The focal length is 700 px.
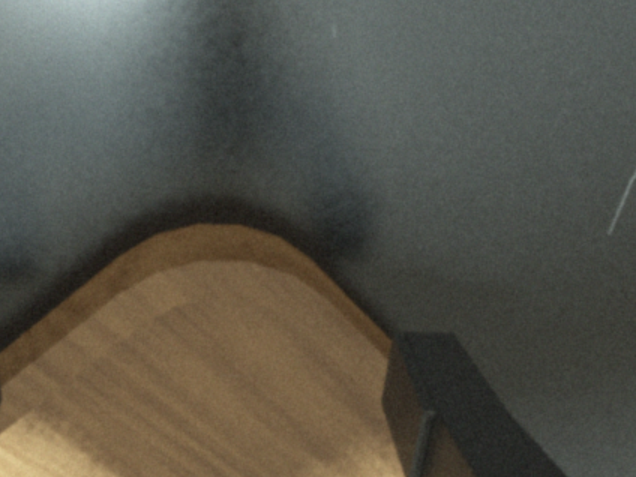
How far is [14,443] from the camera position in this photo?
0.134 metres

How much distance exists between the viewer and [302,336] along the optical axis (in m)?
0.134

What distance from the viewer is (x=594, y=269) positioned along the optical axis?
0.144 metres

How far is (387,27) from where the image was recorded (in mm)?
109

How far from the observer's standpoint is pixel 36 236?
115mm

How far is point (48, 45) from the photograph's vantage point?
0.099 meters

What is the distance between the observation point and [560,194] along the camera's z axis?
13.3 cm
